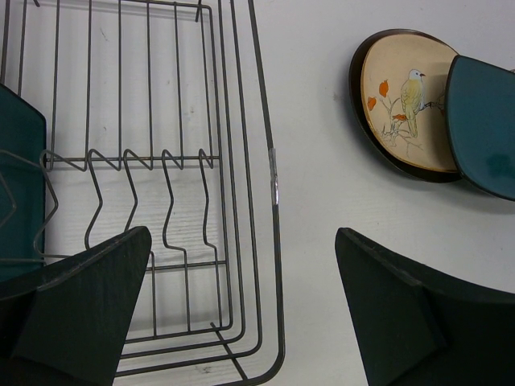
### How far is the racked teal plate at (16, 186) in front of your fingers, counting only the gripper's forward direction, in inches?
3.3 in forward.

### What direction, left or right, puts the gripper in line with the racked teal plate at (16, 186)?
Should be left.

